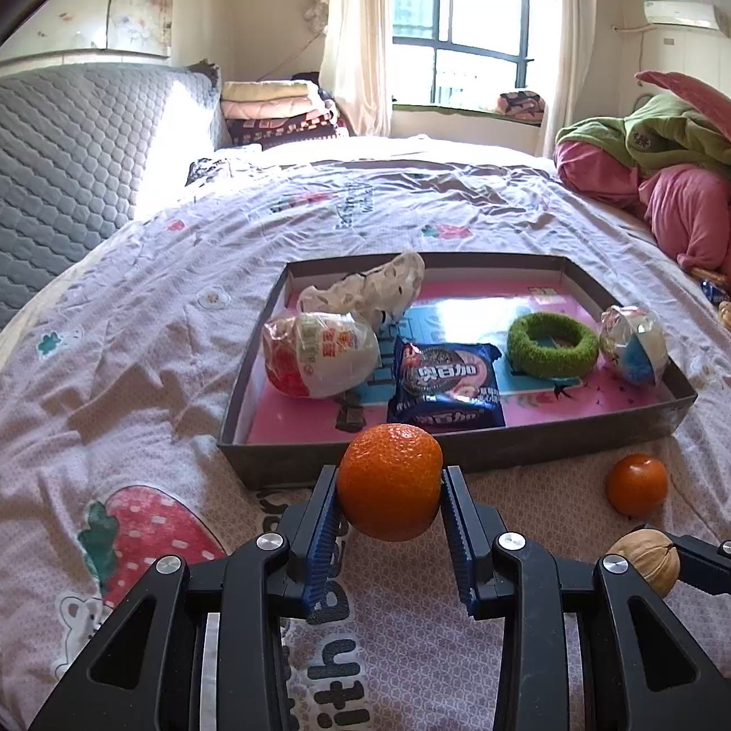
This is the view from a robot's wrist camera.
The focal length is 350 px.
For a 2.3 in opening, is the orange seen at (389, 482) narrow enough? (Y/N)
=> Y
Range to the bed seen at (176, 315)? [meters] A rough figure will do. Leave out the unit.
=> 0.27
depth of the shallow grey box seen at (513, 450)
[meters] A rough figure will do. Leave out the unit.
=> 0.17
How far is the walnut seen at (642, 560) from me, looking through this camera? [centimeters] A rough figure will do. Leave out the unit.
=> 9
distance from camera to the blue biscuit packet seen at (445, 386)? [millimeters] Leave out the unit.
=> 194
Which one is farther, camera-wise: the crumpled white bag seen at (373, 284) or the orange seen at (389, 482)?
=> crumpled white bag
